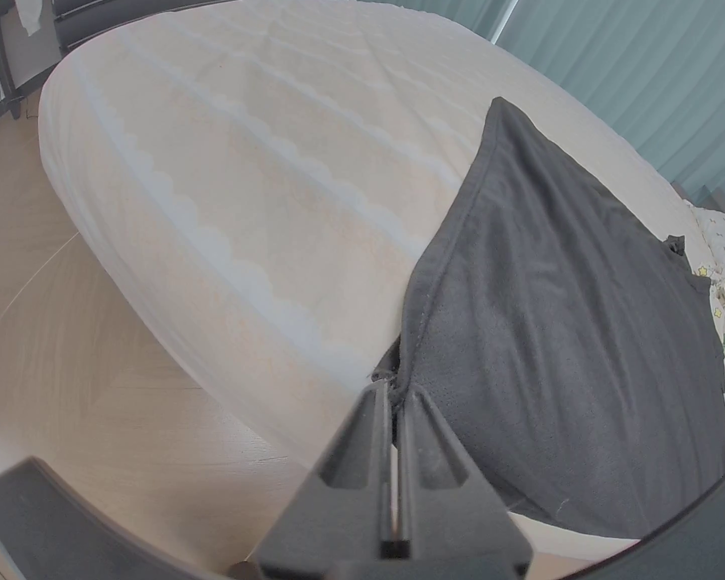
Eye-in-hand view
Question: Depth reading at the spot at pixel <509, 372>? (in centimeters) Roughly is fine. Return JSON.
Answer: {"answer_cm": 12}

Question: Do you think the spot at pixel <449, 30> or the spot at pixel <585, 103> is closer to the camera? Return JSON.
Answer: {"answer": "spot at pixel <449, 30>"}

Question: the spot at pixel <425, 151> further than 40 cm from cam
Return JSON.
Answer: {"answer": false}

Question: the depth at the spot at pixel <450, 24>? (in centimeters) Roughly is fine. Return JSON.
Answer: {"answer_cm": 70}

